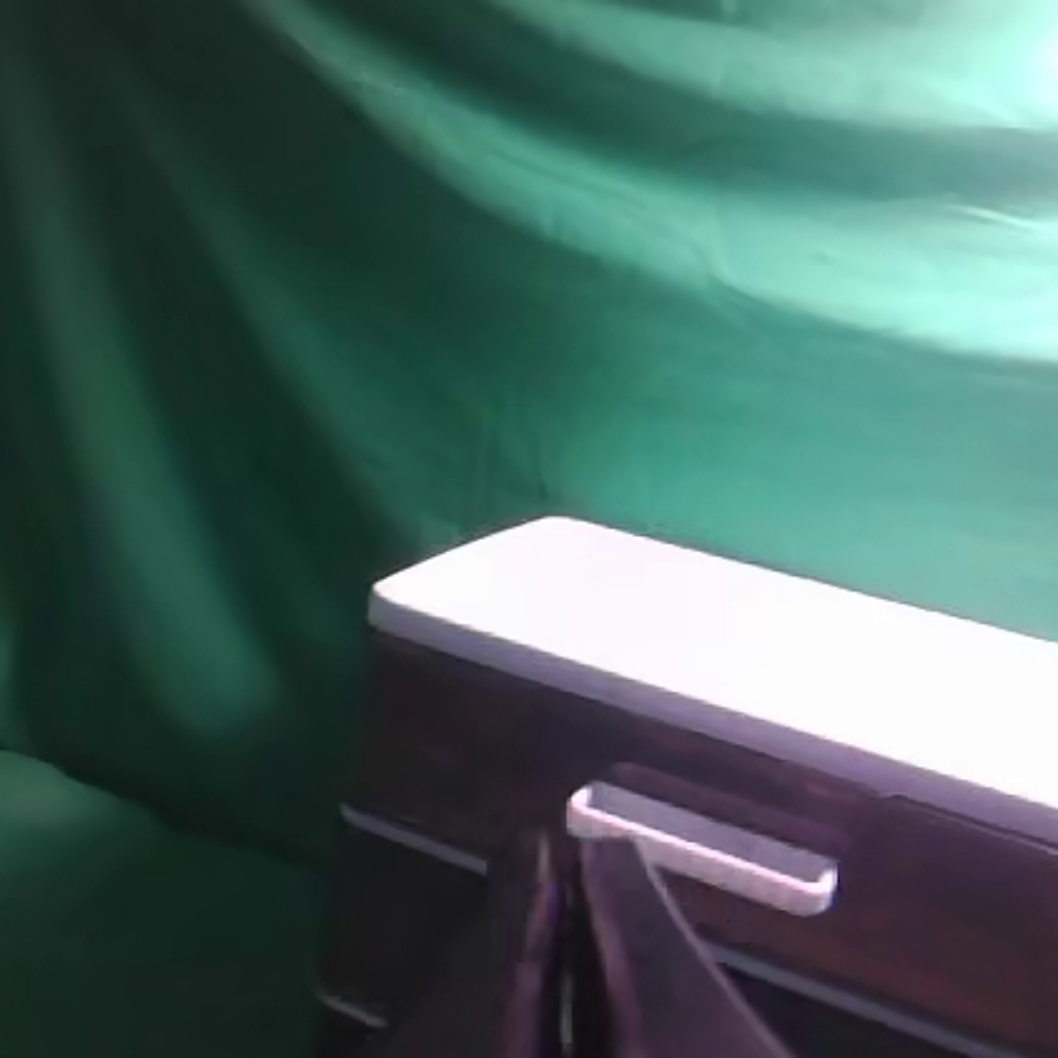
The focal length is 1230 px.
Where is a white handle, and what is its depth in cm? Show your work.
Position in the image: (743, 863)
Edges: (569, 804), (830, 892)
Size in the image = sqrt((830 - 569)**2 + (892 - 804)**2) = 275 px
Physical size ~ 10.0 cm
Depth = focal length * physical size / size in the image = 1230 * 10.0 / 275 = 44.7 cm
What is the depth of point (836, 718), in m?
0.48
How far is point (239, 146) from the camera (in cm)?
76.3
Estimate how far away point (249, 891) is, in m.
0.83
